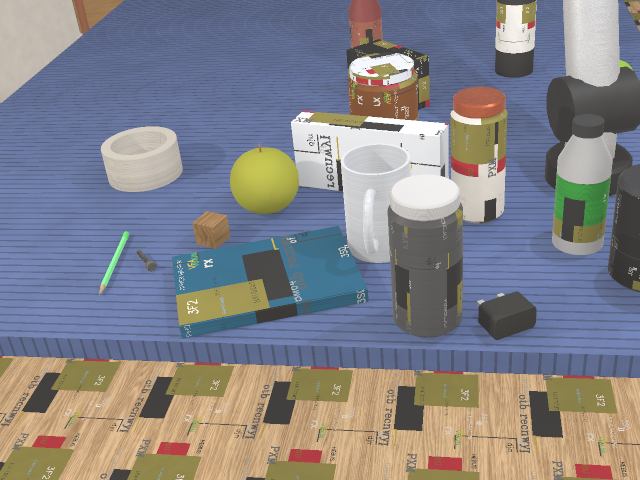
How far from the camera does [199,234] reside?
946 mm

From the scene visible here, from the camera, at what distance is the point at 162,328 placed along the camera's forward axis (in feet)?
2.709

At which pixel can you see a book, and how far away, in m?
(265, 281), 0.852 m

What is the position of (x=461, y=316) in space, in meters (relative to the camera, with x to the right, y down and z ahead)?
(0.134, 0.073, 0.780)

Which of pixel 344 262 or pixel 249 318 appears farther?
pixel 344 262

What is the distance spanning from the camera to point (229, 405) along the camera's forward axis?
6.710ft

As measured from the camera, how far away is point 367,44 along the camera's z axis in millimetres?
1260

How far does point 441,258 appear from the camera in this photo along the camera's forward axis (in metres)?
0.723

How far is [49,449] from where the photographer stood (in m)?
1.971

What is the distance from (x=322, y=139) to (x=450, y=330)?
13.17 inches

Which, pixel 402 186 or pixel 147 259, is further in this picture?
pixel 147 259

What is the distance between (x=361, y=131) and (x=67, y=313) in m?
0.393

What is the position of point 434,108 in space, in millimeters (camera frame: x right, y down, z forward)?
(171, -196, 1226)

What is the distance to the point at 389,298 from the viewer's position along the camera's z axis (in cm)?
83.4

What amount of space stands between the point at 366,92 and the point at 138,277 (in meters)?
0.358

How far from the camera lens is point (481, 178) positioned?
35.56 inches

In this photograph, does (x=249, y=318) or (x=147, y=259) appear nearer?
(x=249, y=318)

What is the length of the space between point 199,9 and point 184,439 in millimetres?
994
